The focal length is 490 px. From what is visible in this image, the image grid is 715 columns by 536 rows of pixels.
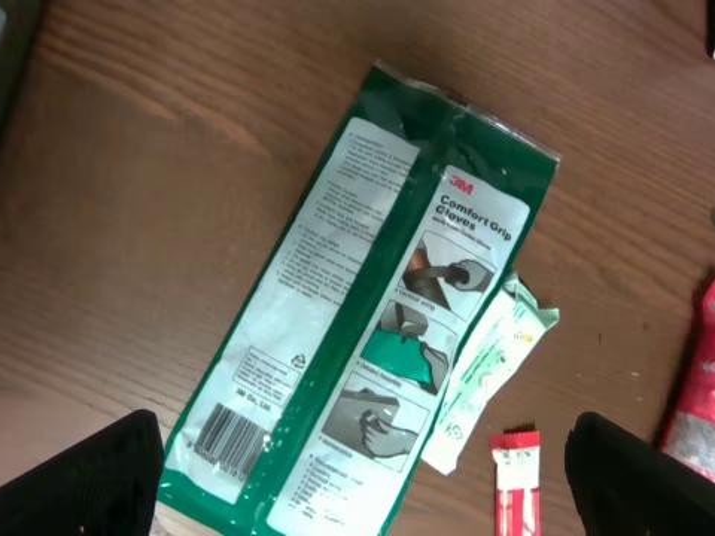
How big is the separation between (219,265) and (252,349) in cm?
5.6

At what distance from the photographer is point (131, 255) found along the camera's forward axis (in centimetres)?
29.3

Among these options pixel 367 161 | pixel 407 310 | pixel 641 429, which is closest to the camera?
pixel 407 310

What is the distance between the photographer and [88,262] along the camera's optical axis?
0.29 meters

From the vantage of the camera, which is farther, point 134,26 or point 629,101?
point 629,101

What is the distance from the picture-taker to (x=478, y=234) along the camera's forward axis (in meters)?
0.30

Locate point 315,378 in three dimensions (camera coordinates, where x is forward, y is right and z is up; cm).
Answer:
(28.2, -2.5, -6.5)

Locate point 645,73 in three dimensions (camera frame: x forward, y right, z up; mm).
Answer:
(364, 220, 148)

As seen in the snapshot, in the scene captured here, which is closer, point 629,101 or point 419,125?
point 419,125

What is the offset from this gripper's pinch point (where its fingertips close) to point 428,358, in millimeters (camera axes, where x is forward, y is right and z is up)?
(185, 41, -18)

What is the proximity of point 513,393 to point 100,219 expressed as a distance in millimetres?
287

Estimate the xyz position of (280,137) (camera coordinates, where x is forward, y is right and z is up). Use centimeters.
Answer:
(31.4, -5.0, 8.4)

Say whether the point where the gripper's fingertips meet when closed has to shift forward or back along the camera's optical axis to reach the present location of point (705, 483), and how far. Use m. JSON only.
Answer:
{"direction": "back", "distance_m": 0.030}

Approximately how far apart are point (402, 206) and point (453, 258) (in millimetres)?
45

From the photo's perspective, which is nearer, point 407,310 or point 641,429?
point 407,310

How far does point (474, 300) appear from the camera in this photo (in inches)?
11.34

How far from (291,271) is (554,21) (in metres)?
0.27

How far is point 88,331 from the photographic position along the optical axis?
286 mm

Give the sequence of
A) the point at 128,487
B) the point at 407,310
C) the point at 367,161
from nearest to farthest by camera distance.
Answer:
the point at 128,487 < the point at 407,310 < the point at 367,161

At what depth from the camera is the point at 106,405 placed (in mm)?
284

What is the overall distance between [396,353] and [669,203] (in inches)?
9.67

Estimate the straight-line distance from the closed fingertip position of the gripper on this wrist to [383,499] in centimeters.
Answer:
20.3

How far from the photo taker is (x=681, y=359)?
34.9 centimetres

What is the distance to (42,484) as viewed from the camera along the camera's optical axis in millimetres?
67

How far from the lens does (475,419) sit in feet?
0.97

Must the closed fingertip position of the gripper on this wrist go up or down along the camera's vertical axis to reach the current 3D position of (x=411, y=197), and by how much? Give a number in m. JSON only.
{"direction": "up", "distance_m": 0.078}

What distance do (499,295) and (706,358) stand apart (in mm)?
173
